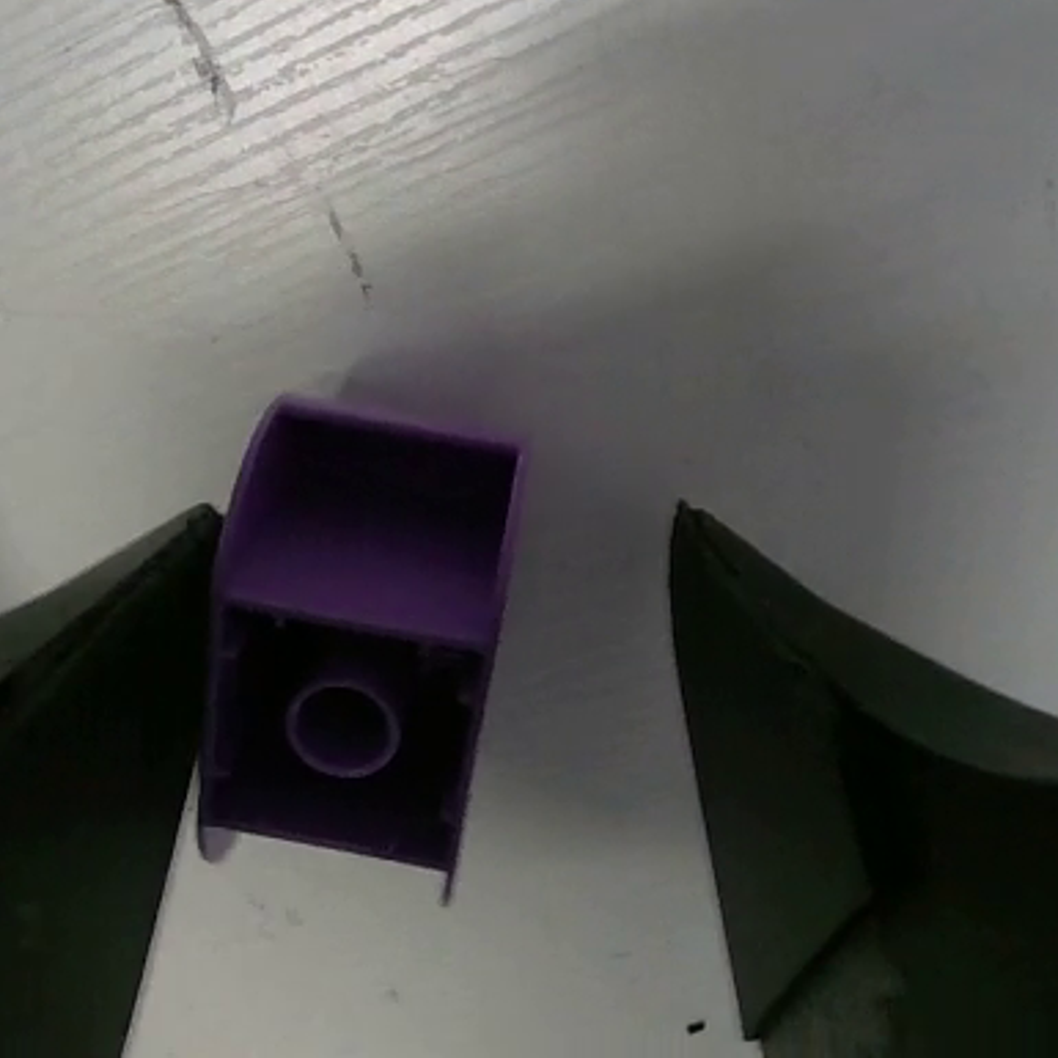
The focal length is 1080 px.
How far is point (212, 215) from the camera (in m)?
0.146
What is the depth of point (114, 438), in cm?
15.8
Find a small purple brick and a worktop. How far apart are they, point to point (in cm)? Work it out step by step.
Small purple brick: at (353, 688), depth ≈ 12.6 cm
Worktop: at (770, 72), depth ≈ 13.5 cm
Offset across the image ≈ 9.1 cm
Depth offset = 13.5 - 12.6 = 0.9 cm
Distance = sqrt(offset across the image^2 + depth offset^2) = sqrt(9.1^2 + 0.9^2) = 9.1 cm
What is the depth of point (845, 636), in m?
0.100
